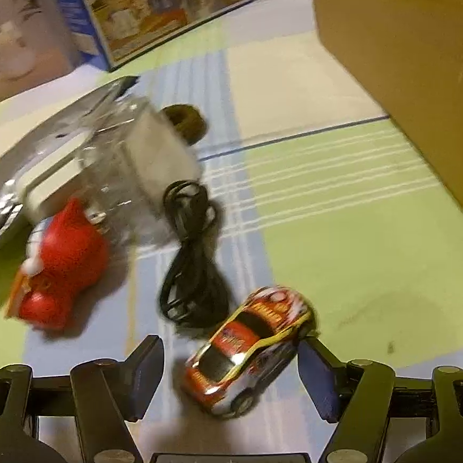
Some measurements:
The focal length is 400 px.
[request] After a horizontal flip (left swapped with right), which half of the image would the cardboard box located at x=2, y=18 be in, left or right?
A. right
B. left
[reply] A.
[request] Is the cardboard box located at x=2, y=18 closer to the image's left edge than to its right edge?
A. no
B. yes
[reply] B.
